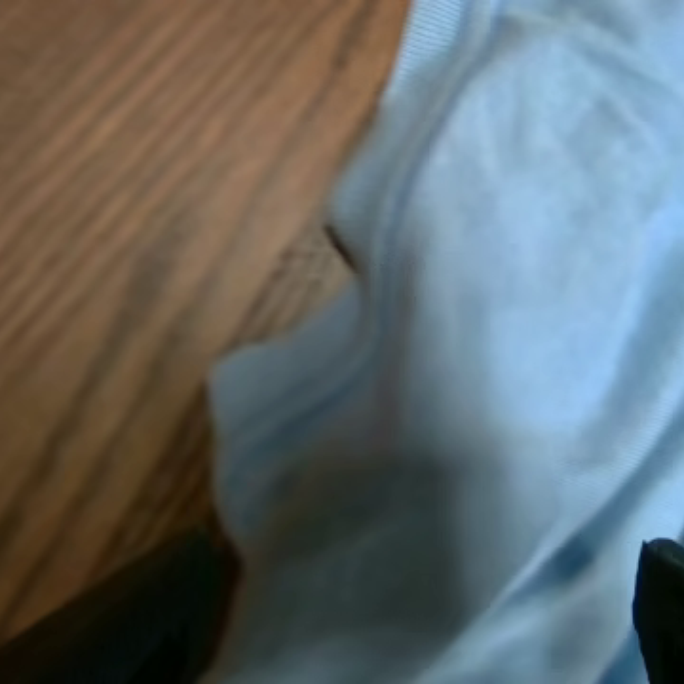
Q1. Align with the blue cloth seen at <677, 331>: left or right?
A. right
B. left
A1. A

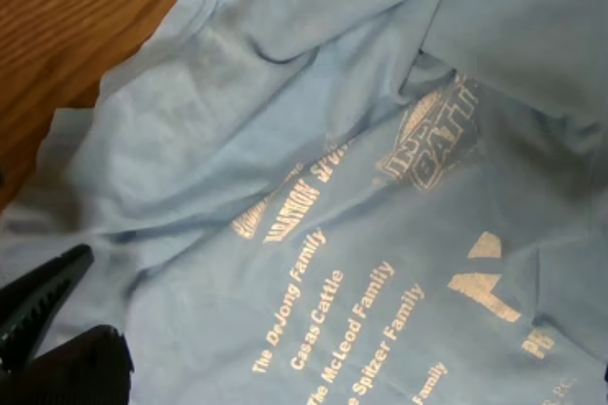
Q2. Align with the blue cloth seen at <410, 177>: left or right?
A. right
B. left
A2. A

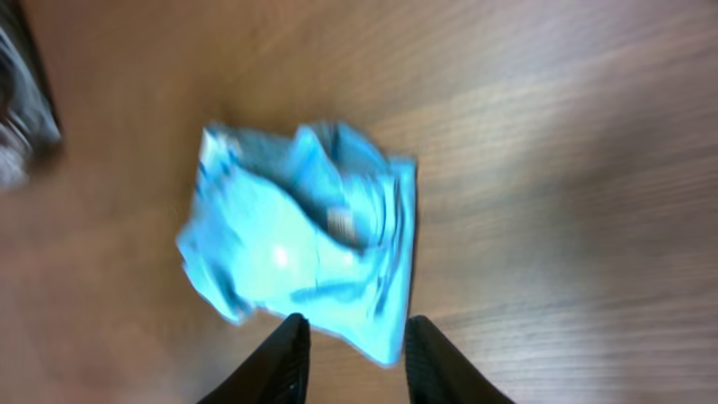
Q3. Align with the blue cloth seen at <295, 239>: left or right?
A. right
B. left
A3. B

